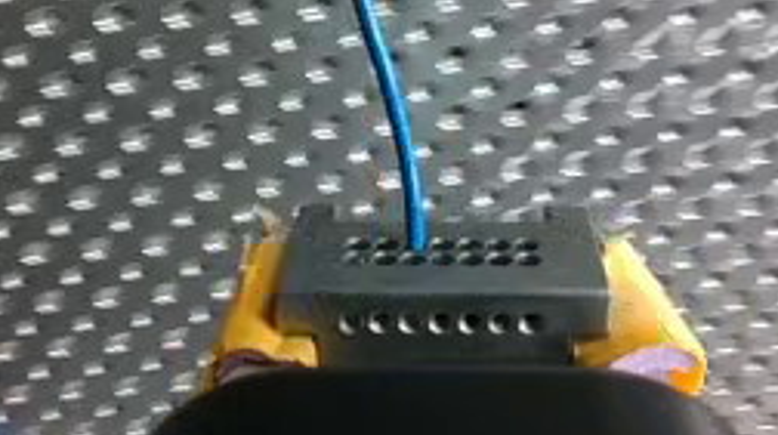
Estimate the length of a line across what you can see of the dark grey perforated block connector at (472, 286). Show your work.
Real size: about 4.0 cm
Edge pixels: (282, 286), (606, 286)
Size in the image = 606 - 282 = 324 px
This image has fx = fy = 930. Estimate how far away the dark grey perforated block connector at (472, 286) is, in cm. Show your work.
Distance = focal length * real size / size in the image = 930 * 4.0 / 324 = 11.5 cm
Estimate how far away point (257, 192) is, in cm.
30.4
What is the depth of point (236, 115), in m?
0.29
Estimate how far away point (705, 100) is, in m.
0.30
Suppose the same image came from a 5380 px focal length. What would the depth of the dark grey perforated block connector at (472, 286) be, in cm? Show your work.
Distance = focal length * real size / size in the image = 5380 * 4.0 / 324 = 66.4 cm
